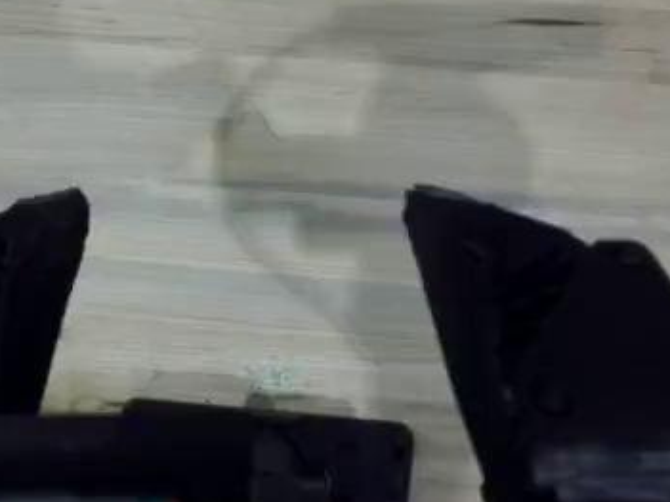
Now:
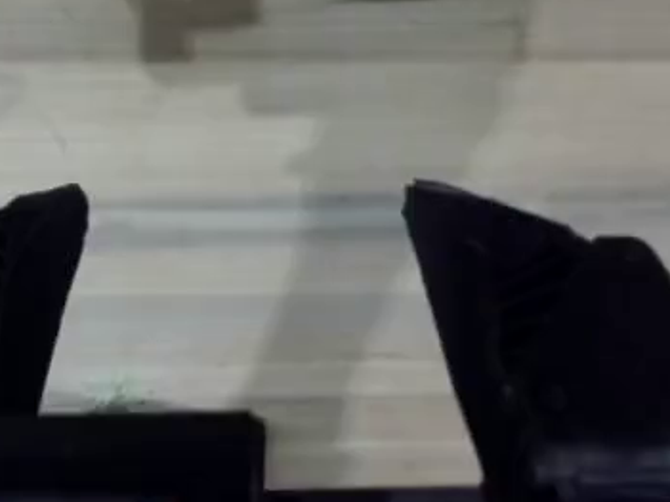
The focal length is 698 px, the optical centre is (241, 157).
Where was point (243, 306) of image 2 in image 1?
[397, 298]
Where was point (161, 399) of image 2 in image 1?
[309, 392]
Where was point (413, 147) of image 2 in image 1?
[560, 155]
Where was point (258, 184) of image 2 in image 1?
[422, 176]
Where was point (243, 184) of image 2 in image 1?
[409, 175]
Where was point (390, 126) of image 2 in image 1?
[540, 134]
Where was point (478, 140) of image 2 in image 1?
[617, 153]
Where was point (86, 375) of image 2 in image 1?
[250, 360]
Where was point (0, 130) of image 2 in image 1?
[215, 109]
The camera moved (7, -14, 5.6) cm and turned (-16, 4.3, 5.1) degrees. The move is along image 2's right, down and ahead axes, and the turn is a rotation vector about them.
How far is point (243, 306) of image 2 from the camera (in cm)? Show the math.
Same point in image 1: (397, 298)
Lens distortion: small
With the camera's turn undone = (397, 298) rotated by (16, -4.3, -5.1) degrees = (344, 89)
Parallax in y = 89 − 306 = -217 px
Pixels from centre = 89 − 157 = -68 px
Depth = (focal length × move down − pixels from centre × move ahead) ÷ parallax = (698 × (-14) − (-68) × 5.6) ÷ (-217) = (-9772 − (-380.8)) ÷ (-217) = -9391.2 ÷ (-217) = 43.3 cm
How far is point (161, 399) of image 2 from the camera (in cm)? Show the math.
Same point in image 1: (309, 392)
Lens distortion: small
With the camera's turn undone = (309, 392) rotated by (16, -4.3, -5.1) degrees = (265, 184)
Parallax in y = 184 − 399 = -215 px
Pixels from centre = 184 − 157 = 27 px
Depth = (focal length × move down − pixels from centre × move ahead) ÷ parallax = (698 × (-14) − 27 × 5.6) ÷ (-215) = (-9772 − 151.2) ÷ (-215) = -9923.2 ÷ (-215) = 46.2 cm
